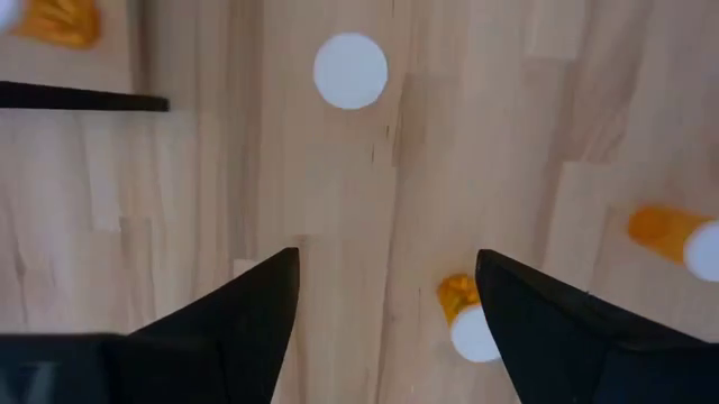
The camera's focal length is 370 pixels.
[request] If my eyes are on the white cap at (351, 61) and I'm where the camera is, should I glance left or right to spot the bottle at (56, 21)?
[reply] Left.
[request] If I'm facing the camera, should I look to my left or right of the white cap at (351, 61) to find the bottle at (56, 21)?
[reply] Right.
